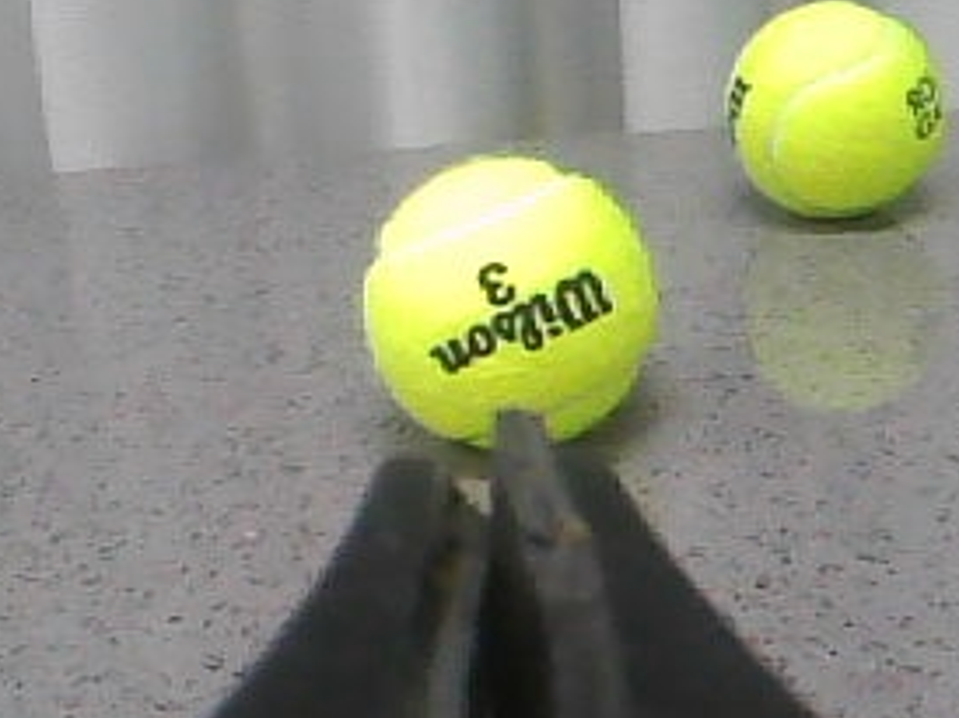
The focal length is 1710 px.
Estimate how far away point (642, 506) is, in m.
0.369
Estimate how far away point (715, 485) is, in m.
0.377
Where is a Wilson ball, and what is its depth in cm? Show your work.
Position in the image: (509, 299)
Endpoints: (362, 301), (659, 301)
Apparent size = 659 - 362 = 297 px
Real size ~ 6.8 cm
Distance = focal length * real size / apparent size = 1710 * 6.8 / 297 = 39.2 cm
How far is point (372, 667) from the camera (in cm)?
8.9
